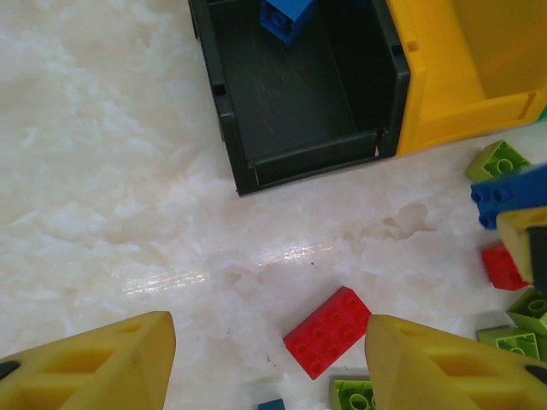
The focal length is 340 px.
Query: So how long's the red lego seen at (338, 322), in centimeters? Tell me briefly.
Result: Around 6.3 centimeters long.
Query: How far away does the blue brick seen at (284, 17) sit from the point where this was shot, in centimeters? Tell me briefly.
Result: Maybe 26.2 centimeters.
Query: how wide the red lego seen at (338, 322) is, in centimeters? Tell me briefly.
Result: Probably around 3.4 centimeters.
